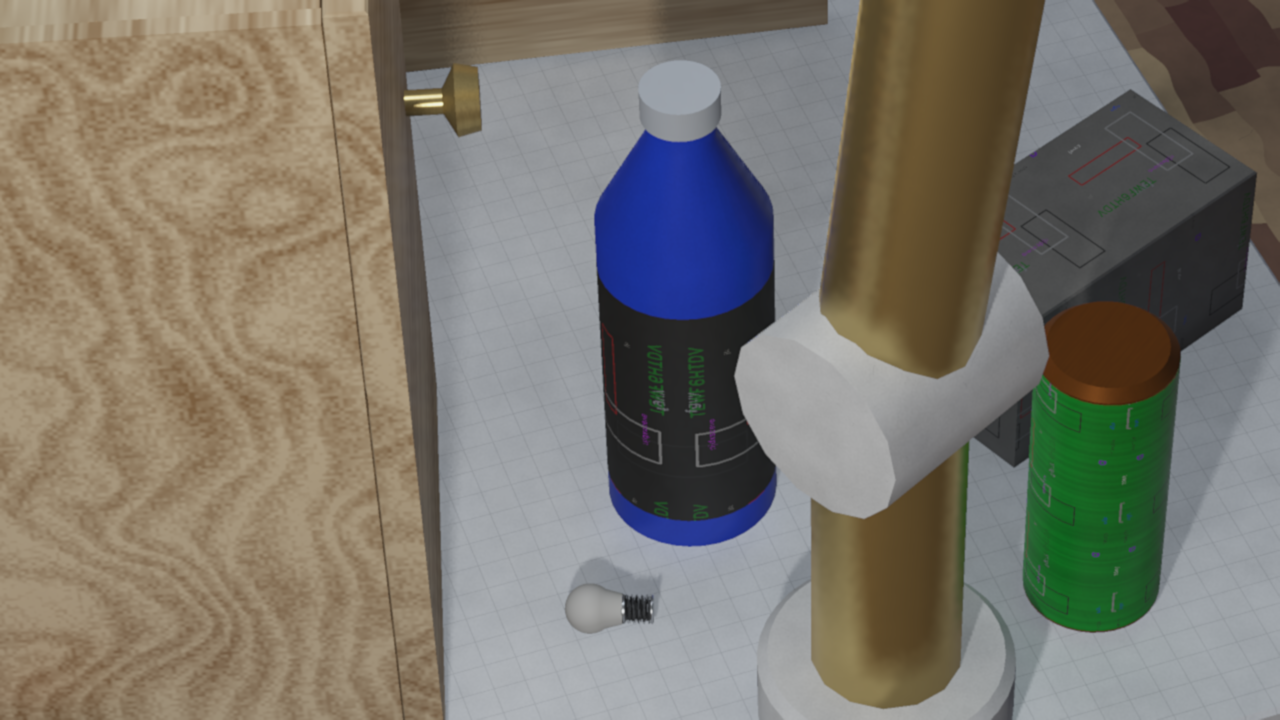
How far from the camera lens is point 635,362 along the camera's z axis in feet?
4.817

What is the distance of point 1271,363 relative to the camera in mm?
1594

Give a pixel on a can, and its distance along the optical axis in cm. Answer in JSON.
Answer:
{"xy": [1100, 466], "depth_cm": 142.3}

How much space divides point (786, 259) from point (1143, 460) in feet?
0.871

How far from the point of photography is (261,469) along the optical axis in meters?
1.339

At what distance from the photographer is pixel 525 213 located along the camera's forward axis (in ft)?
5.486

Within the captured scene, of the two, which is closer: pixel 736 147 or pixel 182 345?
pixel 182 345

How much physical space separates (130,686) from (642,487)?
224mm

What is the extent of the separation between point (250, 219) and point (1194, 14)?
2.023m

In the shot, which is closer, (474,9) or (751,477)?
(751,477)

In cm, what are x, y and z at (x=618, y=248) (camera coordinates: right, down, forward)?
(-0.8, -4.1, 143.6)

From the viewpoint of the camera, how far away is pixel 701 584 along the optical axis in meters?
1.518

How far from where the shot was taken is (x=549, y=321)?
1.625 metres

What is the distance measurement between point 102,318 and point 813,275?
1.431ft

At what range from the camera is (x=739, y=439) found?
1.497 m

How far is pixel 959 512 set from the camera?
1.371 meters

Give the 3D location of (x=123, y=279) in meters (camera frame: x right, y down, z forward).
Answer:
(-0.169, -0.026, 1.271)

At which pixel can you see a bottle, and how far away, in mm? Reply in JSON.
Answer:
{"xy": [683, 318], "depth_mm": 1443}

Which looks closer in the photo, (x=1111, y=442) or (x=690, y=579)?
(x=1111, y=442)
